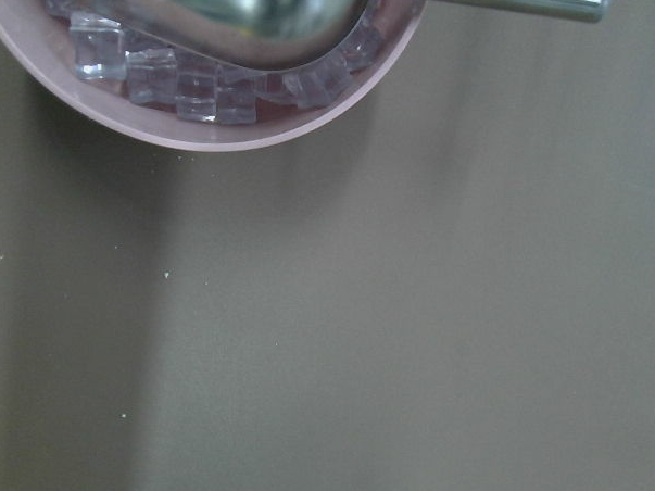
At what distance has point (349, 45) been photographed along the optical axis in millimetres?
243

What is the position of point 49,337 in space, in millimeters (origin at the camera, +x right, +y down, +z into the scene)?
(-176, 58, 320)

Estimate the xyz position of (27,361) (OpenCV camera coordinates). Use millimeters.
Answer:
(-191, 74, 321)

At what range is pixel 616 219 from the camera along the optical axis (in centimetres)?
34.6

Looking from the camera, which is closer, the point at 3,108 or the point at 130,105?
the point at 130,105

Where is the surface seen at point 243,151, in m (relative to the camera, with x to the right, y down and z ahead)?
(-0.052, -0.059, 0.314)

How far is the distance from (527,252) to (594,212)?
0.178 feet

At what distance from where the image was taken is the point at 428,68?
0.32 meters

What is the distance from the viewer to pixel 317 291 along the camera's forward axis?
1.092 feet

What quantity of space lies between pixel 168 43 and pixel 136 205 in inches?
4.18

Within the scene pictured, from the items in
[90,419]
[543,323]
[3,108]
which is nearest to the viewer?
[3,108]

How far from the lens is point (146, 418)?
0.33 metres

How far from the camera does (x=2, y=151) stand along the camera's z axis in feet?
0.98

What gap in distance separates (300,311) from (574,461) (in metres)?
0.24

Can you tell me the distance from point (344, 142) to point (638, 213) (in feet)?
0.69

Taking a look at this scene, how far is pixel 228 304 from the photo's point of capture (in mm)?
328

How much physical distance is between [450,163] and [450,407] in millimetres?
171

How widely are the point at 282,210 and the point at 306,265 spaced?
3.9cm

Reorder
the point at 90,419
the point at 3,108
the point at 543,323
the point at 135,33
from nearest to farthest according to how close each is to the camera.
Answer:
the point at 135,33 → the point at 3,108 → the point at 90,419 → the point at 543,323

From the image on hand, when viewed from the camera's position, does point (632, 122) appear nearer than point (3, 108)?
No

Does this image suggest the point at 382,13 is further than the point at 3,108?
No

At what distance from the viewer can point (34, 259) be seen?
12.26 inches

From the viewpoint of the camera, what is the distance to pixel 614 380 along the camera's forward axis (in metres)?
0.36
